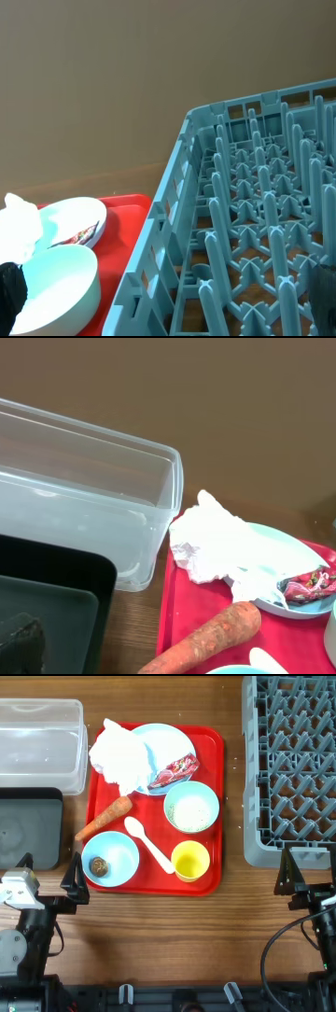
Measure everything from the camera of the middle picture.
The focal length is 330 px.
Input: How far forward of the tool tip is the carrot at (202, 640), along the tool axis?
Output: 13 cm
